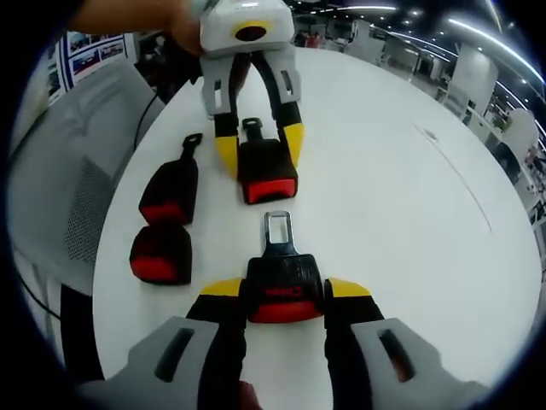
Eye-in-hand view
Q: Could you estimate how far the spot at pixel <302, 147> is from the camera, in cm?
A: 22.8cm
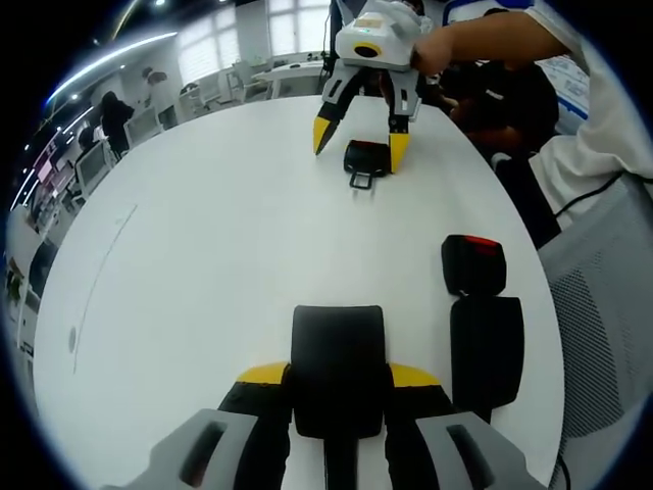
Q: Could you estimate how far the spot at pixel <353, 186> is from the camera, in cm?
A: 21.1cm
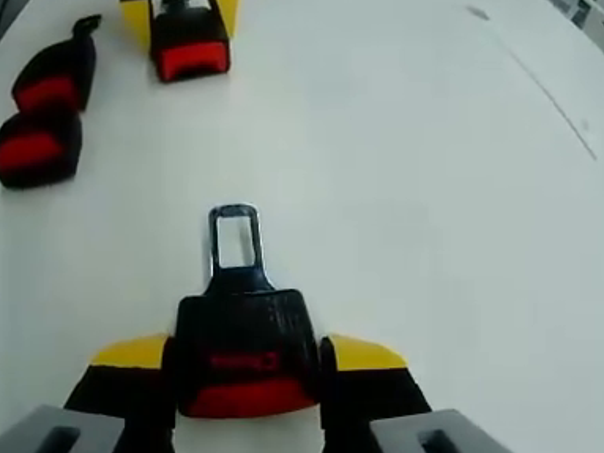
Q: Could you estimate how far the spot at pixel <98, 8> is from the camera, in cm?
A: 25.9cm
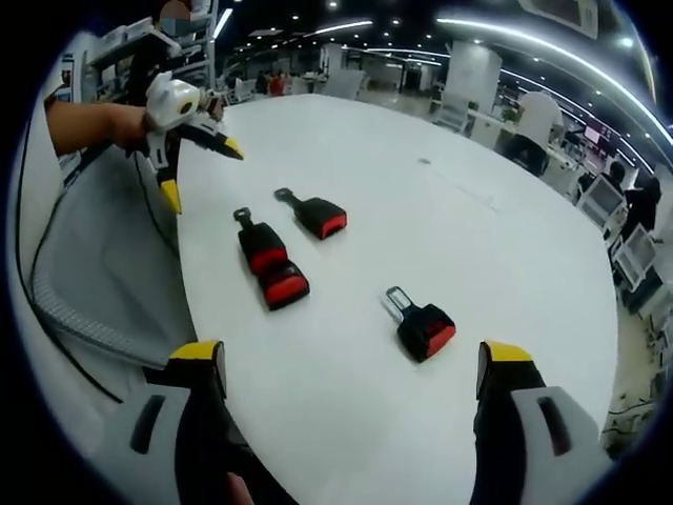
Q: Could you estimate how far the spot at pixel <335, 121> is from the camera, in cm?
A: 83.1cm
